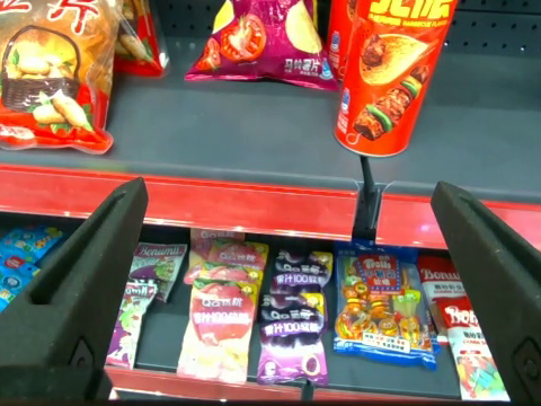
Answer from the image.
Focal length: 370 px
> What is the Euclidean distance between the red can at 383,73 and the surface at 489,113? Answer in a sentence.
The actual distance between the red can at 383,73 and the surface at 489,113 is close to 180 mm.
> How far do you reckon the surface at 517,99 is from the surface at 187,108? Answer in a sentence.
The surface at 187,108 lies at a distance from the surface at 517,99 of about 358 mm.
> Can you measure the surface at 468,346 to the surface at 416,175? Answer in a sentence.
Going straight from the surface at 468,346 to the surface at 416,175 covers 448 mm.
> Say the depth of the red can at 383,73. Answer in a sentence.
The red can at 383,73 lies at roughly 276 mm from the camera.
